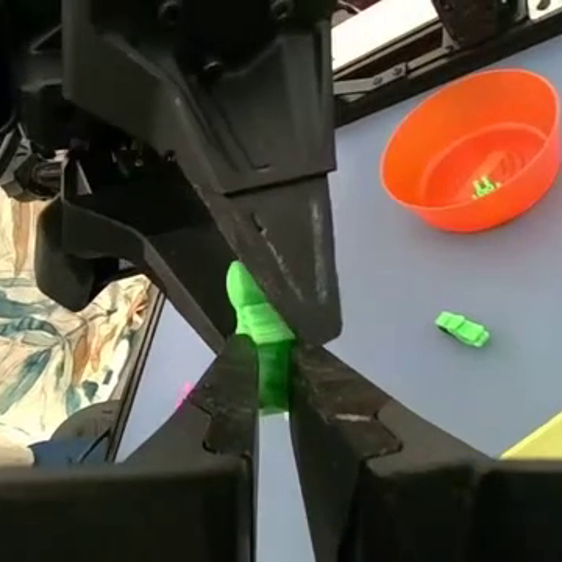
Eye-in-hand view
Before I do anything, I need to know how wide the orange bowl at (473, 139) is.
About 11.7 centimeters, judging by the image.

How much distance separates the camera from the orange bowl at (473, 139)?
38.8 centimeters from the camera.

